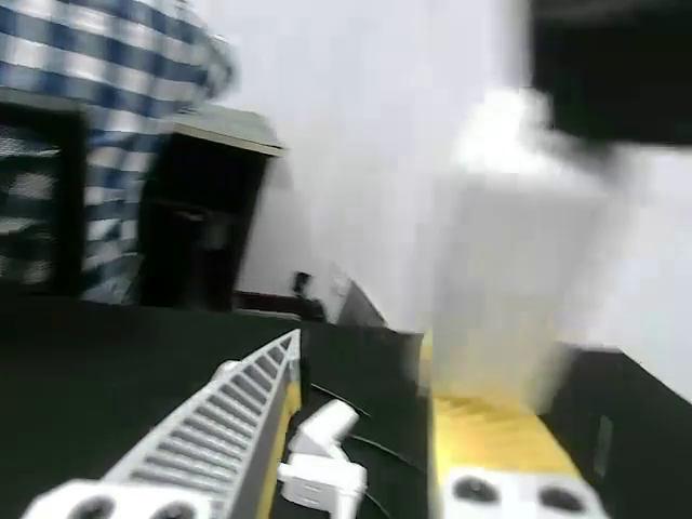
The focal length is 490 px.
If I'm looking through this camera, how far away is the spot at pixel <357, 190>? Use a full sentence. The distance from the camera to the spot at pixel <357, 190> is 148.5 cm.
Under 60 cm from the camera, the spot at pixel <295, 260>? no
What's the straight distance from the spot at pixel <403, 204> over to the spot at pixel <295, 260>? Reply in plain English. Straight-line distance, the spot at pixel <403, 204> to the spot at pixel <295, 260>: 42.1 cm.
